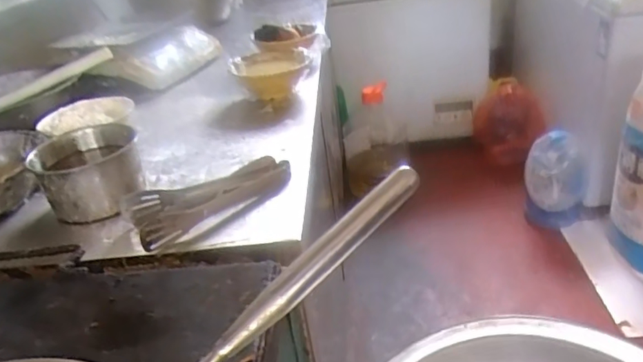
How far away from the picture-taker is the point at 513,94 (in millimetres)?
2491

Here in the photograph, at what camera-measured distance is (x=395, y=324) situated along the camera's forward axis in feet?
5.734

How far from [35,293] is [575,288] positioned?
72.30 inches

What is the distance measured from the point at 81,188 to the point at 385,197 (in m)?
0.515

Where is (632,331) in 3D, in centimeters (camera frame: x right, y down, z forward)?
(93.1, 44.9, 157.8)

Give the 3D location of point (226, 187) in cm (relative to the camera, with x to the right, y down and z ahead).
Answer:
(-13.1, 0.9, 72.7)

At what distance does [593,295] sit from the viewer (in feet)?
6.165

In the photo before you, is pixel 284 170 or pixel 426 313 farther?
pixel 426 313

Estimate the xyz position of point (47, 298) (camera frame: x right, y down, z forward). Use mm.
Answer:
(-286, 122, 549)

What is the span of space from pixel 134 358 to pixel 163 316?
0.052 metres

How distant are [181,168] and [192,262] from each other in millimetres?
230

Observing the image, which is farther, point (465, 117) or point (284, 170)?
point (465, 117)

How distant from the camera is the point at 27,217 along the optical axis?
747 millimetres

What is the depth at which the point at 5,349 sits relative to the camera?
488mm

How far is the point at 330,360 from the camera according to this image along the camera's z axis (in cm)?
159.8

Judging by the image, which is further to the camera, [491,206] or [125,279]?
[491,206]

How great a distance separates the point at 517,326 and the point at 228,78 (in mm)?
867

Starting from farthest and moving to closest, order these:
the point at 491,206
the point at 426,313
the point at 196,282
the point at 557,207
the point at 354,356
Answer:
the point at 491,206, the point at 557,207, the point at 426,313, the point at 354,356, the point at 196,282

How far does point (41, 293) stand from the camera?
1.838 feet

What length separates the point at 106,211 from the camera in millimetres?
723

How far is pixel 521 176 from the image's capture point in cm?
271.3

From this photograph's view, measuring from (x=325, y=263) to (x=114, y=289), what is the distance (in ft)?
1.099

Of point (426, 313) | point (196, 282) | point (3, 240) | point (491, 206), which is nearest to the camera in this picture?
point (196, 282)
